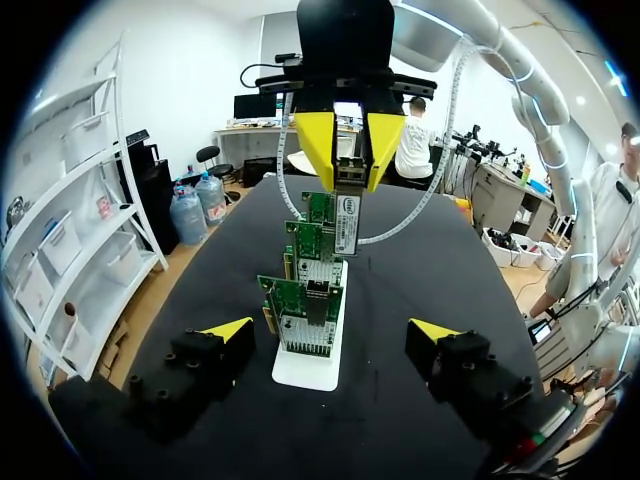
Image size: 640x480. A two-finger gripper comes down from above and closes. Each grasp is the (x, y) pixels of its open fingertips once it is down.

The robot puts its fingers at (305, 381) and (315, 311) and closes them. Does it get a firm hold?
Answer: No

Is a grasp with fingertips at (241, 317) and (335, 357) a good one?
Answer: No

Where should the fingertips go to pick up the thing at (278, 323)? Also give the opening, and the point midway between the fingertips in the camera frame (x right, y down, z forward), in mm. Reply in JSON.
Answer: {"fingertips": [[253, 302], [346, 316]], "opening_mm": 77, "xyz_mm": [-25, 52, 160]}

